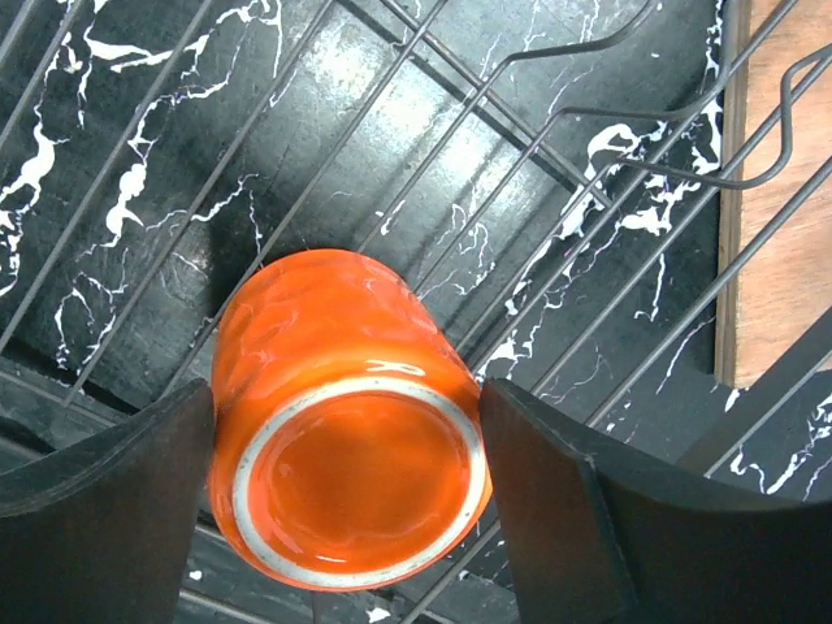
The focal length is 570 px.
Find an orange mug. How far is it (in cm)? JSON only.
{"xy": [352, 486], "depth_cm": 15.2}
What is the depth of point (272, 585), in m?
0.282
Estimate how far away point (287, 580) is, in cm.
15.7
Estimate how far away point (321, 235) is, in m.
0.231
